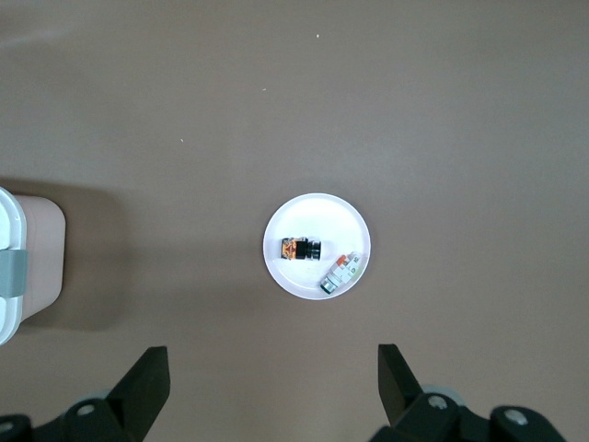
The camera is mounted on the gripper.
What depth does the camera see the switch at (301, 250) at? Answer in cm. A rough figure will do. 60 centimeters.
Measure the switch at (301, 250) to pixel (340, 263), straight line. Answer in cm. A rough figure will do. 7 centimeters.
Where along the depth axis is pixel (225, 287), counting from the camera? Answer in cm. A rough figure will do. 64 centimeters.
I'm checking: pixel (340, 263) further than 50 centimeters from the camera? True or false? True.
